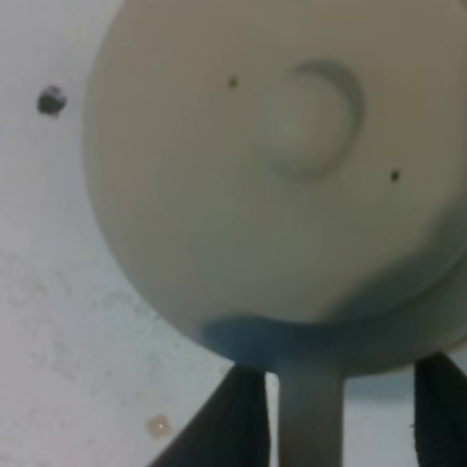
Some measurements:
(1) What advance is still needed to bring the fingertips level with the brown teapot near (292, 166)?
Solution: 1.6 cm from the fingertips.
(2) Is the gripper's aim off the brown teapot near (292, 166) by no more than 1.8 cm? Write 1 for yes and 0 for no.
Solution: 0
